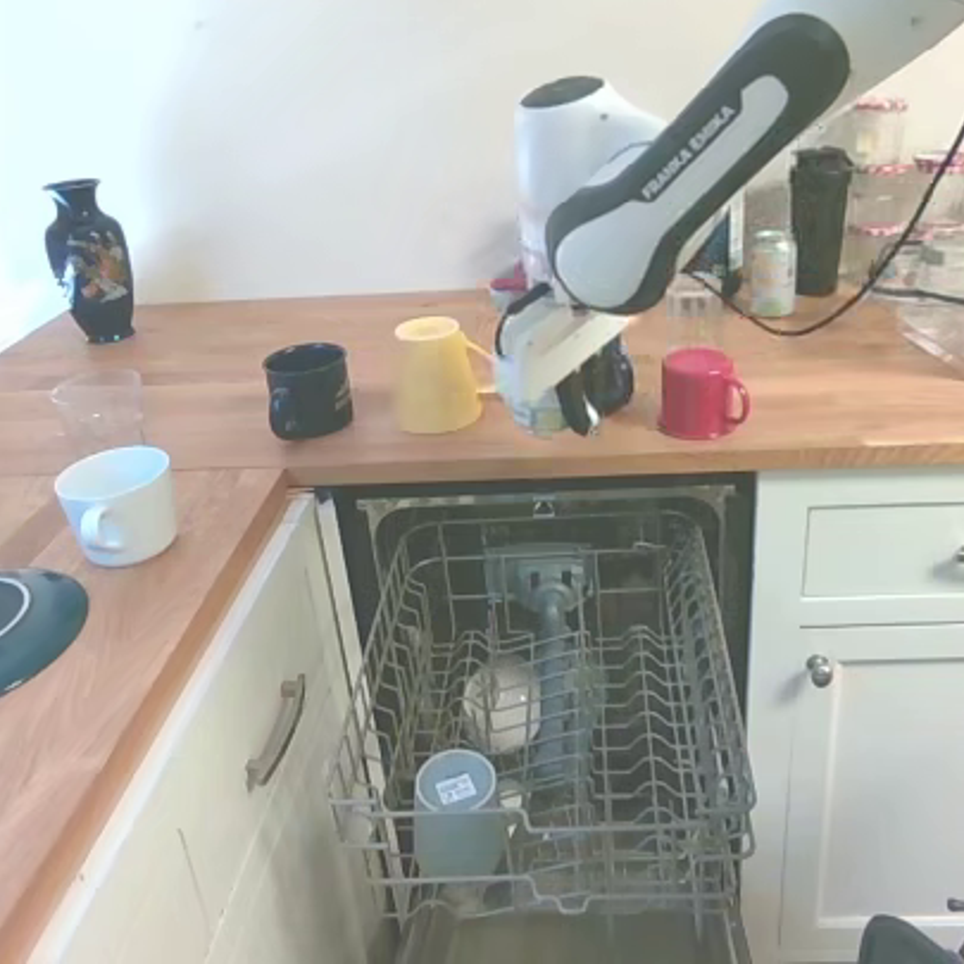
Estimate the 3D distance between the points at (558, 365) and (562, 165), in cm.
19.0
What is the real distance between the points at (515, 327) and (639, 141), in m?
0.18
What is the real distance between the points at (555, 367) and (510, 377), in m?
0.05
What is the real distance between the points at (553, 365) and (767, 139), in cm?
31.9
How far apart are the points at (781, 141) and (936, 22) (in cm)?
10.7
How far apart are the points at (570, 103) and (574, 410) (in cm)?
31.5
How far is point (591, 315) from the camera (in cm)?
87.0
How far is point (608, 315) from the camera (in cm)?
88.6
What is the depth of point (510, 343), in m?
0.81
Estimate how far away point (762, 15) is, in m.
0.58
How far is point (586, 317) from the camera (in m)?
0.86
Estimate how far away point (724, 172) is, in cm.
60.6
